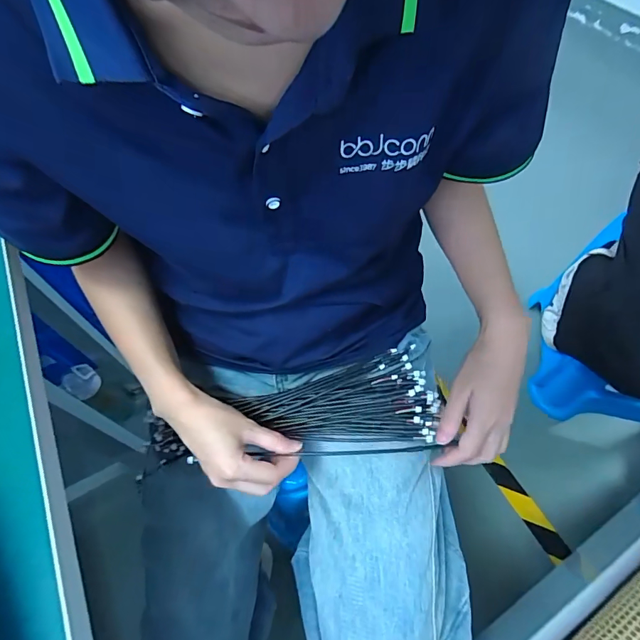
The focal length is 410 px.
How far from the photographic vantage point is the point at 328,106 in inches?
9.03

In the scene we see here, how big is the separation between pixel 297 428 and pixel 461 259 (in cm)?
24.0

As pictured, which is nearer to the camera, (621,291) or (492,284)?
(492,284)

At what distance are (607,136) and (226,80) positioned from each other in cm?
208.2

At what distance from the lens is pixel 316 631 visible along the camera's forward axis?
1.297 ft

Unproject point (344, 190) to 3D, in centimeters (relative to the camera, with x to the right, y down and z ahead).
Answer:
(1.9, -10.0, 31.9)

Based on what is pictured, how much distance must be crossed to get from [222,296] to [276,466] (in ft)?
0.52

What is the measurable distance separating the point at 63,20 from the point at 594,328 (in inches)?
25.77

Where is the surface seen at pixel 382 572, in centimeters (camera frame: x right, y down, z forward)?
(5.4, 22.0, 35.9)

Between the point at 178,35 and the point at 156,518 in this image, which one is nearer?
the point at 178,35

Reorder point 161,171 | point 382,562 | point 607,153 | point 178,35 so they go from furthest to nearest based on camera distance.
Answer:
point 607,153 > point 382,562 > point 161,171 > point 178,35

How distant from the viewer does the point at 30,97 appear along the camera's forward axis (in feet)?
0.70

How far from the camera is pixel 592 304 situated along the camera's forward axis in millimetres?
603

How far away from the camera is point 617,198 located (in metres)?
1.71

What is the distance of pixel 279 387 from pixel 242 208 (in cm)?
23.7

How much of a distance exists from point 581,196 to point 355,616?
196.8cm

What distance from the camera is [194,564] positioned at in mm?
412

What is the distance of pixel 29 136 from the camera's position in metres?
0.22

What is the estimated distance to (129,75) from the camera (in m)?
0.20

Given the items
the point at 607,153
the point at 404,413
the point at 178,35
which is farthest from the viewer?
the point at 607,153

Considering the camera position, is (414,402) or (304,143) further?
(414,402)

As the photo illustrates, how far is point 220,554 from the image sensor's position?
0.42 meters

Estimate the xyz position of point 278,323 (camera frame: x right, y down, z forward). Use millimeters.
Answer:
(-39, 3, 390)
